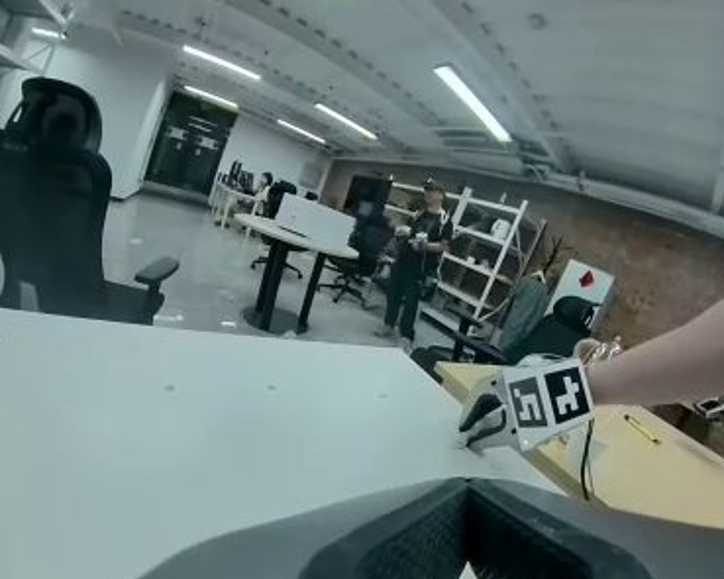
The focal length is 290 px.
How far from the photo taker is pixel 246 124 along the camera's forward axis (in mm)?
5742

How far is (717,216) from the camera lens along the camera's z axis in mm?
1598

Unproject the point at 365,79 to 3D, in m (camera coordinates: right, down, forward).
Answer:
(-0.096, -2.664, 3.576)

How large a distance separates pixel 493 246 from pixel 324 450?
12.687 feet

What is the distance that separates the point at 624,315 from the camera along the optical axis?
2.433 meters

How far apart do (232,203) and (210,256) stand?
2138mm

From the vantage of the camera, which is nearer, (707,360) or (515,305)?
(707,360)

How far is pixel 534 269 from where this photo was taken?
3.418m

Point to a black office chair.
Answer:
[53, 222]

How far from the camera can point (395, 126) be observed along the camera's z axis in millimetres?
4865

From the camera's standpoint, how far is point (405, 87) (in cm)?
365.1

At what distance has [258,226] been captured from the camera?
2.112 m

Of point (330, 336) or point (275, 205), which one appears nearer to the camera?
point (330, 336)

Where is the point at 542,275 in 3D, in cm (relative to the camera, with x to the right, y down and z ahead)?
(200.7, -21.4, 296.4)

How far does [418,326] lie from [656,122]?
328.4cm

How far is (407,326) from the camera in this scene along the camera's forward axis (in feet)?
9.715

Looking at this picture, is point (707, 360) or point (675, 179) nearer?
point (707, 360)

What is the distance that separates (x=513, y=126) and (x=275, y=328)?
3383mm
